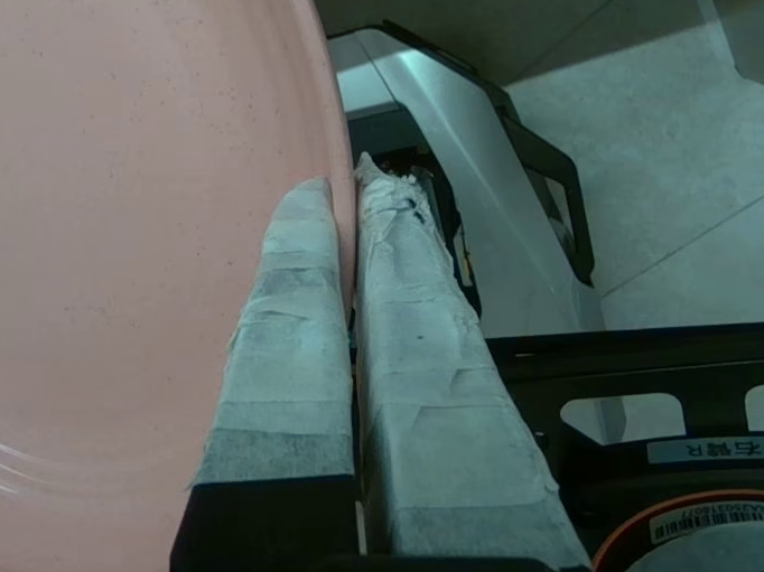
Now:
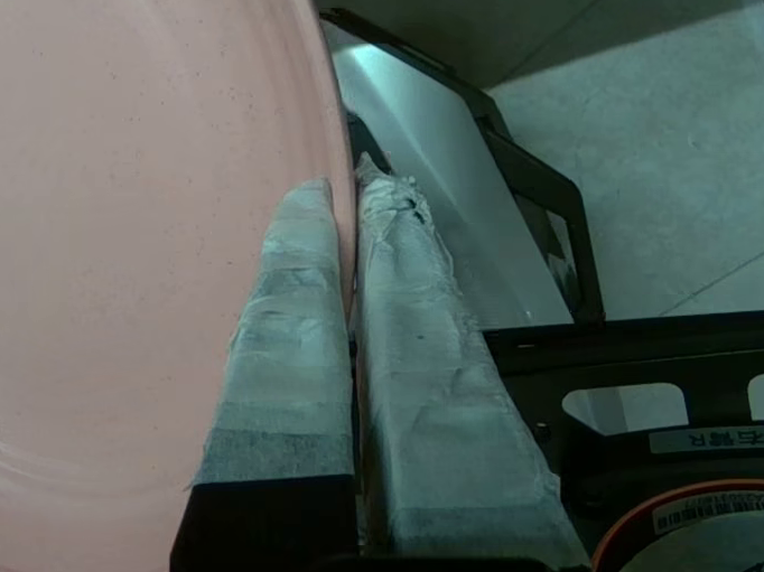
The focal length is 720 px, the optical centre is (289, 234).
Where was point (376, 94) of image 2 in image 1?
[418, 86]
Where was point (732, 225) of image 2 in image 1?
[697, 199]
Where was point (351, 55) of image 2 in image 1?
[398, 56]
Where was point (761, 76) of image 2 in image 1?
[719, 79]
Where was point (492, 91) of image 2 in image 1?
[507, 88]
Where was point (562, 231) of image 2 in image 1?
[562, 198]
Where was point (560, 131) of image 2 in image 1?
[560, 122]
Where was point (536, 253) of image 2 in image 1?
[544, 220]
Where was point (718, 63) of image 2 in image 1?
[686, 68]
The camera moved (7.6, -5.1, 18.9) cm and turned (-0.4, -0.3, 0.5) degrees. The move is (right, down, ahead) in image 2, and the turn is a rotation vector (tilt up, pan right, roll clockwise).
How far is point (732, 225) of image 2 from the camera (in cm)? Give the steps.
In image 1: (697, 199)
Lens distortion: small
With the camera's turn undone = (697, 199) rotated by (0.4, 0.3, -0.5) degrees = (702, 190)
Shift in y = 190 - 225 = -35 px
Pixels from centre = 190 - 234 = -44 px
Depth = (focal length * move down - pixels from centre * move ahead) / shift = (720 * (-5.1) - (-44) * 18.9) / (-35) = (-3672 - (-831.6)) / (-35) = -2840.4 / (-35) = 81.2 cm
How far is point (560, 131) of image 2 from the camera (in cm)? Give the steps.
In image 1: (560, 122)
Lens distortion: small
With the camera's turn undone = (560, 122) rotated by (0.4, 0.3, -0.5) degrees = (564, 114)
Shift in y = 114 - 131 = -17 px
Pixels from centre = 114 - 234 = -120 px
Depth = (focal length * move down - pixels from centre * move ahead) / shift = (720 * (-5.1) - (-120) * 18.9) / (-17) = (-3672 - (-2268)) / (-17) = -1404 / (-17) = 82.6 cm
